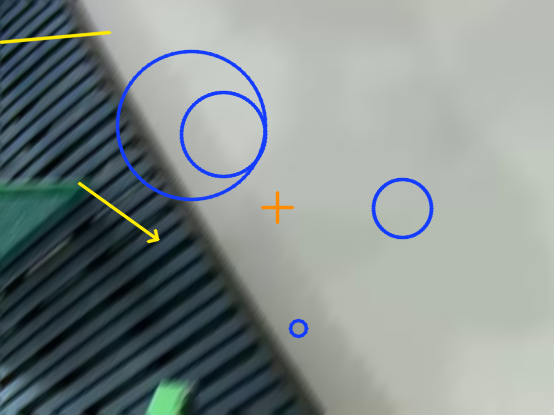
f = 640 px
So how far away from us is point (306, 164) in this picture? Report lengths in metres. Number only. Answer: 0.258
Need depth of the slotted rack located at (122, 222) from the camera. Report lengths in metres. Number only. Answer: 0.252
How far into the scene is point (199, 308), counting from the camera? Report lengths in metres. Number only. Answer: 0.240
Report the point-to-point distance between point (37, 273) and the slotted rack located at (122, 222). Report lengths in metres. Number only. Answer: 0.046
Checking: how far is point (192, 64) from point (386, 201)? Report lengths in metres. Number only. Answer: 0.106
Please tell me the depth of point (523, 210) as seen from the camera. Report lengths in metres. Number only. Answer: 0.233
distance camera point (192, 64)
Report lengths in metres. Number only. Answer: 0.278
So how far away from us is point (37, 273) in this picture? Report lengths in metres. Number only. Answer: 0.259
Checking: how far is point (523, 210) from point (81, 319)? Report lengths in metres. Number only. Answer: 0.182
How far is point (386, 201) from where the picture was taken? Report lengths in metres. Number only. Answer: 0.248
